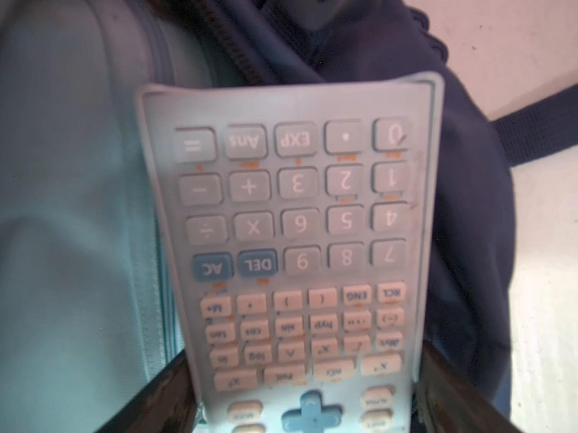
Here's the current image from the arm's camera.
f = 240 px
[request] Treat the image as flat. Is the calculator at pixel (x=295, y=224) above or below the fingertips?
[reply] Above
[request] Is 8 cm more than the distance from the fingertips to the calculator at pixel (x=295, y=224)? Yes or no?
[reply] Yes
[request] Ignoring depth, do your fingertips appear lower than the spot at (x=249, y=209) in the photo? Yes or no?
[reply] Yes
